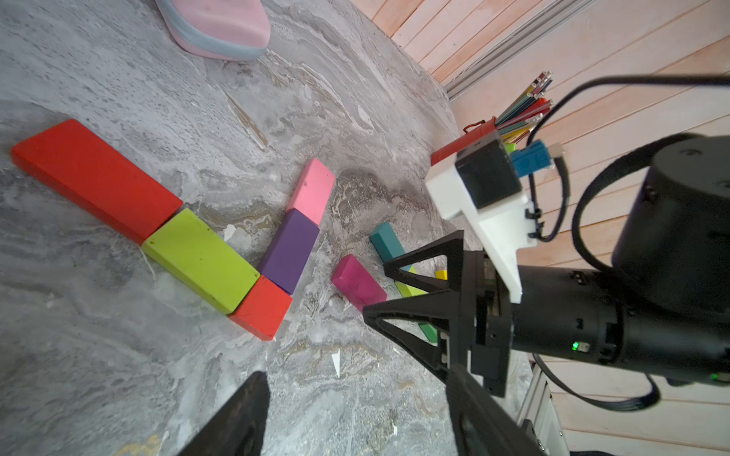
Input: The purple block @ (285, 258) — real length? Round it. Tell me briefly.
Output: The overall length of the purple block @ (285, 258) works out to 0.06 m.
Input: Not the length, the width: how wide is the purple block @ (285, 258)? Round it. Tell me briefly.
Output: The purple block @ (285, 258) has a width of 0.03 m.
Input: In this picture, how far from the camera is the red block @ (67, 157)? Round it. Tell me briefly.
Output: The estimated depth of the red block @ (67, 157) from the camera is 0.12 m.
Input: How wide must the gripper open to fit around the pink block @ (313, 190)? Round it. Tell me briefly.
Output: The breadth of the pink block @ (313, 190) is about 0.03 m.
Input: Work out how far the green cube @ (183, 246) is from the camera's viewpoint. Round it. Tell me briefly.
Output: The range from the camera to the green cube @ (183, 246) is 0.15 m.
